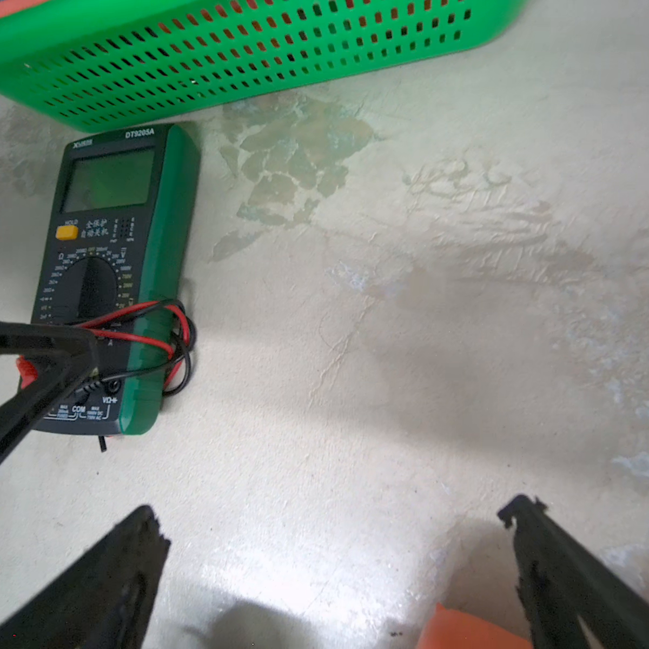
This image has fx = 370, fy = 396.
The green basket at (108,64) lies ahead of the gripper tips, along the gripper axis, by 17.1 cm.
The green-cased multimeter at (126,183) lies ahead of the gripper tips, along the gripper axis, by 16.3 cm.
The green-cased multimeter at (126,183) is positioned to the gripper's left.
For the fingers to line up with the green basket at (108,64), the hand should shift 12.4 cm to the left.
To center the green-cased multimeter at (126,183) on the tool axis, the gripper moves 12.5 cm to the left and 6.0 cm up.
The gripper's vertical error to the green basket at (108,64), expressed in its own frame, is 11.7 cm up.
